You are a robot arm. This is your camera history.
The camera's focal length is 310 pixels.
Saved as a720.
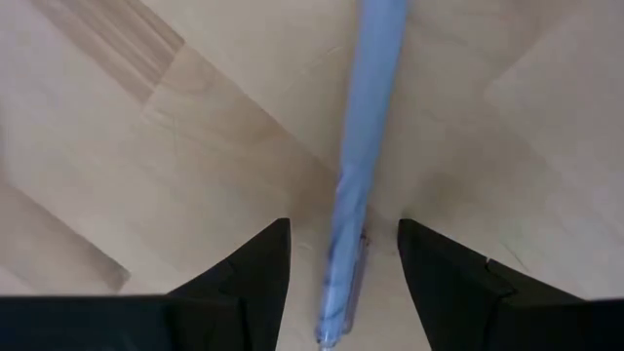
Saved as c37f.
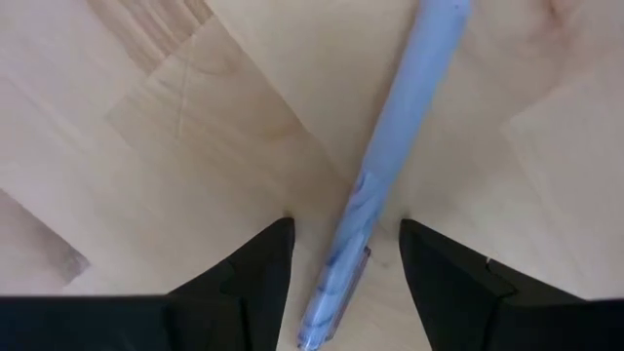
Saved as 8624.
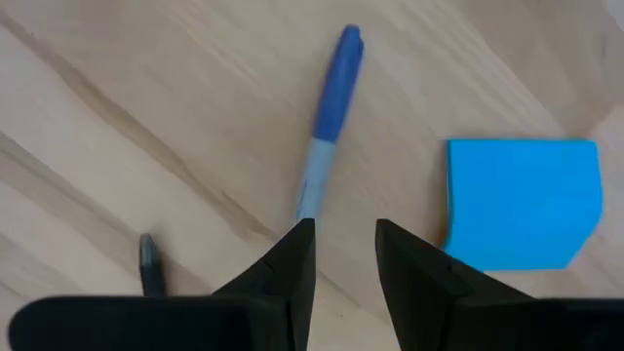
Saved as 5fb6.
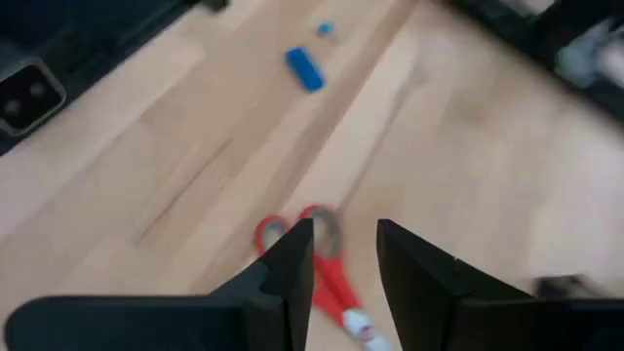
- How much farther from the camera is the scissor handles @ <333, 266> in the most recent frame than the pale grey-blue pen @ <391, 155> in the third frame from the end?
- 16.1 cm
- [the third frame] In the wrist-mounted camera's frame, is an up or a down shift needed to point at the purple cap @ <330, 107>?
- up
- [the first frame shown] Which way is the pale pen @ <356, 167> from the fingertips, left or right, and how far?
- right by 0.3 cm
